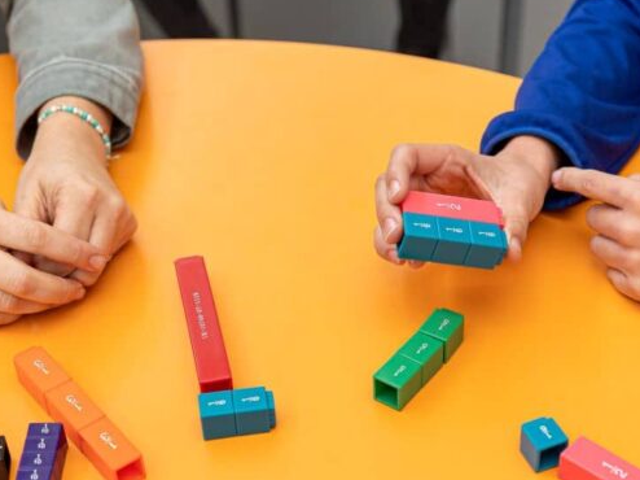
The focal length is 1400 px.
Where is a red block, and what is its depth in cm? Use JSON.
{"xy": [202, 324], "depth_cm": 82.5}
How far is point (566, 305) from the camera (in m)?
0.849
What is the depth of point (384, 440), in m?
0.763
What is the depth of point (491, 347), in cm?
82.0
